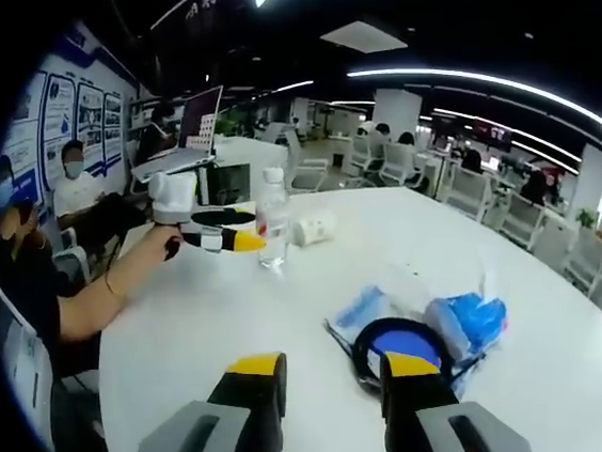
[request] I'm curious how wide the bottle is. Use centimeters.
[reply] 5.4cm
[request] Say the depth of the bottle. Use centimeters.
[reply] 35.1cm
